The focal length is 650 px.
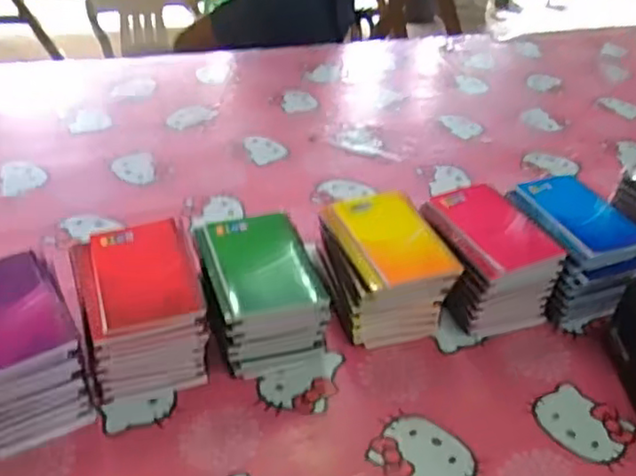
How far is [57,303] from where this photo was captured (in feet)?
1.779

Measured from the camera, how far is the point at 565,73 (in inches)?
48.21

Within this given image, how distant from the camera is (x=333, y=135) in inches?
38.27

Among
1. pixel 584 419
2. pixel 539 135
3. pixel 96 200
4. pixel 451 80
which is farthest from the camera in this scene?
pixel 451 80

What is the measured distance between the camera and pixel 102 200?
806 millimetres

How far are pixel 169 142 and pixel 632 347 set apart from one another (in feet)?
2.077

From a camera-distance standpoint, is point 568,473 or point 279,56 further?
point 279,56

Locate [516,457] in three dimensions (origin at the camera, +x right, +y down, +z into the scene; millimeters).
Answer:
(167, 185, 552)

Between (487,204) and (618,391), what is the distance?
0.223 meters

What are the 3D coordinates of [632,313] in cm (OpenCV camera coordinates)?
(29.5, 7.0, 61.5)

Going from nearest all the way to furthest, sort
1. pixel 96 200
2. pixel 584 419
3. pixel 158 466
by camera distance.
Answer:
pixel 158 466
pixel 584 419
pixel 96 200

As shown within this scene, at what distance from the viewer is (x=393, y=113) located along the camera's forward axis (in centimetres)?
103.9

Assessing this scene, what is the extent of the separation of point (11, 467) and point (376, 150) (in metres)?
0.620

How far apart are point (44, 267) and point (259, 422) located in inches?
9.12

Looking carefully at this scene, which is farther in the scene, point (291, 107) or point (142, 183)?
point (291, 107)

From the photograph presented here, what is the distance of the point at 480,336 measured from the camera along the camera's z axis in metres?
0.663

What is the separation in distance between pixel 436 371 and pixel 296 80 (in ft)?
2.137

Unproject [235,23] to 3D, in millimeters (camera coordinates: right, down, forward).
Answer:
(-228, -595, 1817)

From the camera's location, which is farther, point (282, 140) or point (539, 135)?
point (539, 135)

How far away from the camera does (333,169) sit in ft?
2.931

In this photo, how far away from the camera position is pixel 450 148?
3.147 ft

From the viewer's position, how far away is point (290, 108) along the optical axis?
3.357 ft

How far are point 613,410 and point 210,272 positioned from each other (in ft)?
1.269
